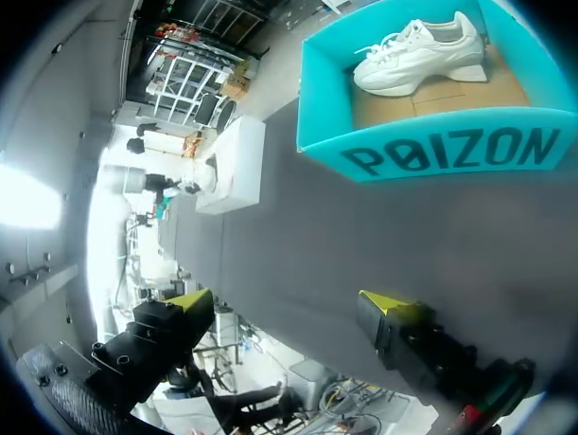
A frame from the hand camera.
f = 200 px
how much further back is the spot at (183, 94) compared to the spot at (240, 299) Answer: 2.66m
Say which is nearer to the lens: the spot at (240, 67) or the spot at (442, 158). Answer: The spot at (442, 158)
Please report the distance between the lens and the spot at (158, 84). Answer: 2.71m
Tell me the distance from the viewpoint to the spot at (370, 360). Answer: 0.28m
How far away from the viewer does the spot at (274, 108) sit? Answer: 2.10m
